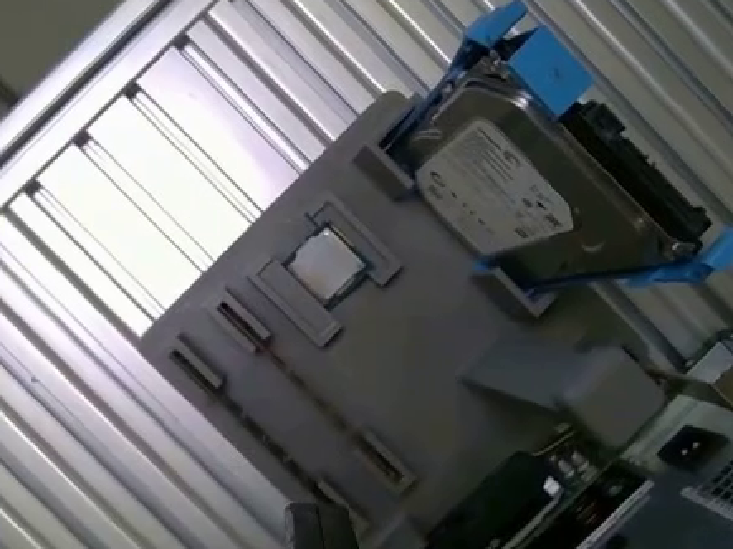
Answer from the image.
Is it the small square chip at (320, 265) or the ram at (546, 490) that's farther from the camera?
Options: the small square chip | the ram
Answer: the small square chip
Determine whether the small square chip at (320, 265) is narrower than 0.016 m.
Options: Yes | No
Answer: No
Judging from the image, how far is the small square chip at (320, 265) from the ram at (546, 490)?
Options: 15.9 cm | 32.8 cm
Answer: 15.9 cm
